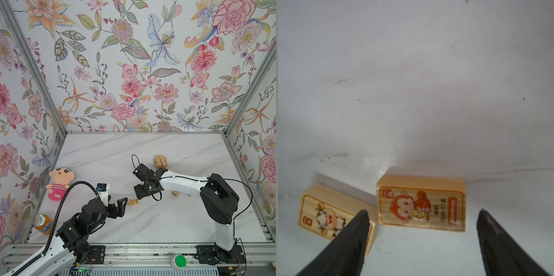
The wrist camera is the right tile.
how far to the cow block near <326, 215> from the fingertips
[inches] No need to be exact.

3 inches.

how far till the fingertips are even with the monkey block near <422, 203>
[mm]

10 millimeters.

